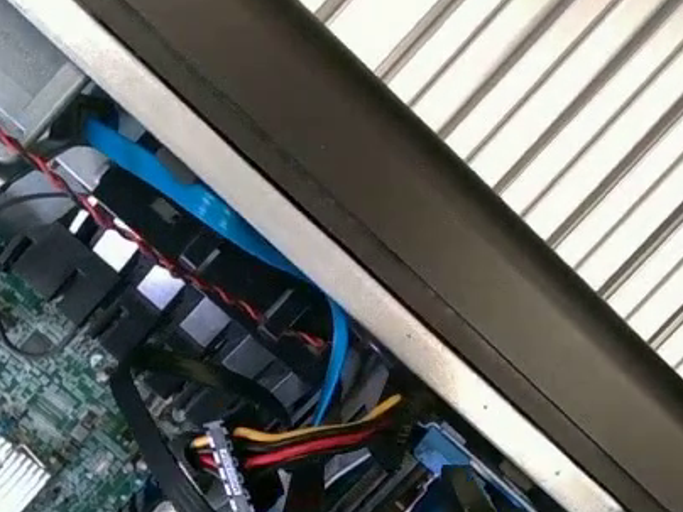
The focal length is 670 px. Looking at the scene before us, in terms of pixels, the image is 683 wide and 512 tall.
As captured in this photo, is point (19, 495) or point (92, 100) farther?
point (19, 495)

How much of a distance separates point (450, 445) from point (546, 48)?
9.08 inches

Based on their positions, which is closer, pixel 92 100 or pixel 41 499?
pixel 92 100

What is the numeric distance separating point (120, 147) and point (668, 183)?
0.29 m

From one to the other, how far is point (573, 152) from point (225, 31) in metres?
0.24

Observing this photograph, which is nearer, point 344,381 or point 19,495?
point 344,381

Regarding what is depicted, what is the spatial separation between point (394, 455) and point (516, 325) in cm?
5.1

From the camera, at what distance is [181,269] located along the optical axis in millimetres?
230

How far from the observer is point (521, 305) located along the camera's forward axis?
171mm

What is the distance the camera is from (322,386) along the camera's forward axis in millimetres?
239

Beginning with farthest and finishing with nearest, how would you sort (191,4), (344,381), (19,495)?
1. (19,495)
2. (344,381)
3. (191,4)

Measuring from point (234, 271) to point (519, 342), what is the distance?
10.4 centimetres

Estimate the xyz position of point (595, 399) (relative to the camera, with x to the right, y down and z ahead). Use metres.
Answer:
(0.067, 0.038, 0.175)

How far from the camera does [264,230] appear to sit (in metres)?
0.17

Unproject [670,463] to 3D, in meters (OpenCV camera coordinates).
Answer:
(0.089, 0.057, 0.177)

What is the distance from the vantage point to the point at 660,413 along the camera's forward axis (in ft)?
0.58

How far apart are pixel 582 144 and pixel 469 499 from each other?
0.26 m

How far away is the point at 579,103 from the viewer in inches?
13.59

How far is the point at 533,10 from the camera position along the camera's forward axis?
33.9 centimetres

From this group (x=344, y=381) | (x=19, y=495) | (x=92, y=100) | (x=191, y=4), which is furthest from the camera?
(x=19, y=495)

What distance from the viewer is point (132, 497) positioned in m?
0.32

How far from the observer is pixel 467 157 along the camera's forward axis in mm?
344

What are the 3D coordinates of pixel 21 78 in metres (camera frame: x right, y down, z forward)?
(-0.108, -0.060, 0.226)
